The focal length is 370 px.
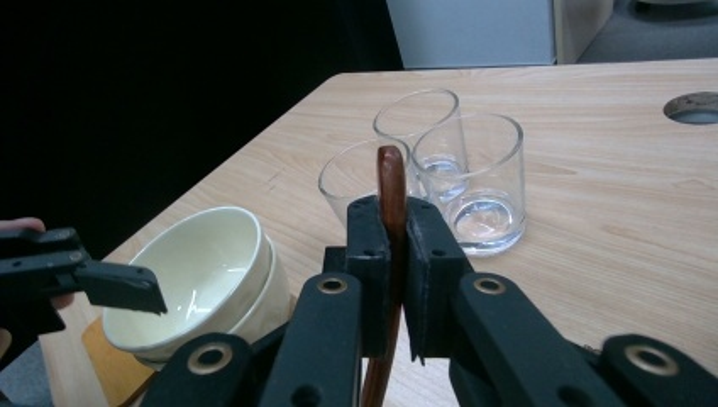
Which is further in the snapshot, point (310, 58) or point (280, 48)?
point (310, 58)

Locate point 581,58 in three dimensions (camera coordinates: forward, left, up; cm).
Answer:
(150.5, -92.3, 59.6)

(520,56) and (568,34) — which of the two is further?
(520,56)

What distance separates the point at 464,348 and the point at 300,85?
5.338 ft

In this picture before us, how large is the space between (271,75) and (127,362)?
132.9 cm

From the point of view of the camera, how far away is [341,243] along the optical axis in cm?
34.7

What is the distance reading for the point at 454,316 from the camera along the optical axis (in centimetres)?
7.2

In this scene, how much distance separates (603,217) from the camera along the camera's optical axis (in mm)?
264

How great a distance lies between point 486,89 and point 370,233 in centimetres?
43.3

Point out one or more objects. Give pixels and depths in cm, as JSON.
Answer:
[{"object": "handle", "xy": [390, 192], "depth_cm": 9.1}]

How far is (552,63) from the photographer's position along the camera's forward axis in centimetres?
144.3

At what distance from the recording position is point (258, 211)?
0.447 meters

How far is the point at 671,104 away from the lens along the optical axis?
323mm

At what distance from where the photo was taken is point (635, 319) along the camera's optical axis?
0.208 metres

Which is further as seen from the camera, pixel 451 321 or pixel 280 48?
pixel 280 48

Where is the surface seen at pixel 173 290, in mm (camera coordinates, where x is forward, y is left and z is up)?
(298, 150, -71)

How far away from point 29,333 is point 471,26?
5.575 feet

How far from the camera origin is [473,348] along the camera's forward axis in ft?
0.217
